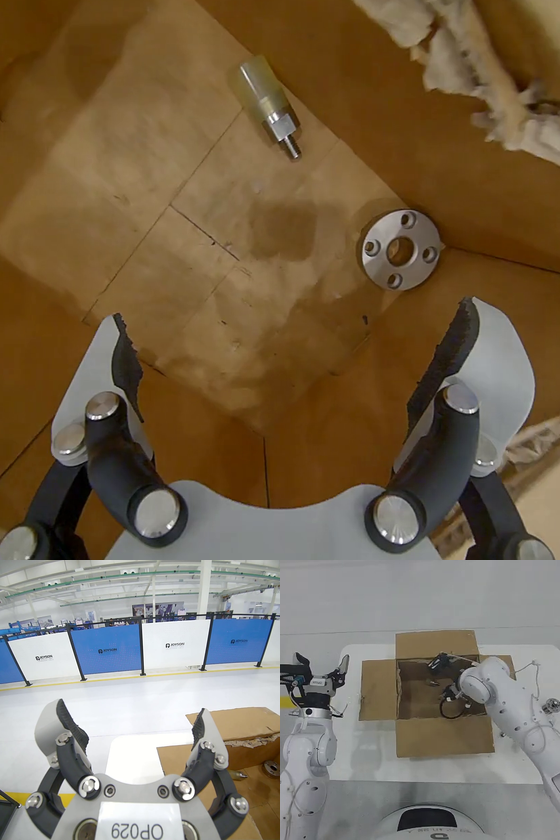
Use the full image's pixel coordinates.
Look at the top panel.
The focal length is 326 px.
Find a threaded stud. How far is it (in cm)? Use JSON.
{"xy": [268, 106], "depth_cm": 19.3}
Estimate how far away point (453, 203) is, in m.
0.183
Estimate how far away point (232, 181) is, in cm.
22.8
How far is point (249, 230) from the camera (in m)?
0.237
